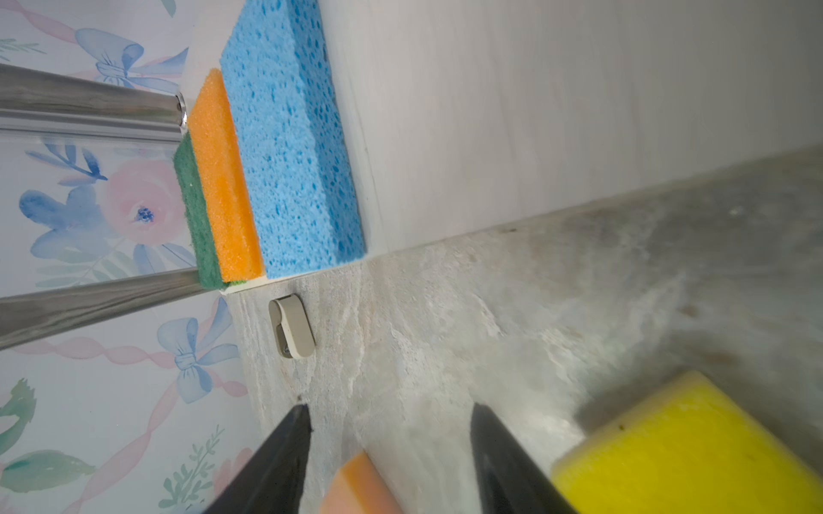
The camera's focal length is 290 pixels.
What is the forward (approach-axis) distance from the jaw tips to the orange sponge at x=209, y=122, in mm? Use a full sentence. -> Along where the gripper points, the separation between its tips and the orange sponge at x=209, y=122 is 136 millimeters.
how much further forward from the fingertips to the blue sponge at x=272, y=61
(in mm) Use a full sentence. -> Counting only the direction the gripper points, the blue sponge at x=272, y=61 is ahead of the jaw tips by 87 millimeters.
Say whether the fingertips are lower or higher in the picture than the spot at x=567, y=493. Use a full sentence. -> The fingertips are higher in the picture.
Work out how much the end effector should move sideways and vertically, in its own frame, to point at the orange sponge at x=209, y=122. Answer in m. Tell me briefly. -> Go 0.109 meters left and 0.077 meters up.
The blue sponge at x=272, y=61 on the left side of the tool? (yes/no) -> Yes
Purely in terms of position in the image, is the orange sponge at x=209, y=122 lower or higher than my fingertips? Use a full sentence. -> The orange sponge at x=209, y=122 is higher in the image.
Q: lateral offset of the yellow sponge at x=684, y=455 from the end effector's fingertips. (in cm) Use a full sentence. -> For the fingers to line up with the yellow sponge at x=684, y=455, the hand should shift 9.9 centimeters right.
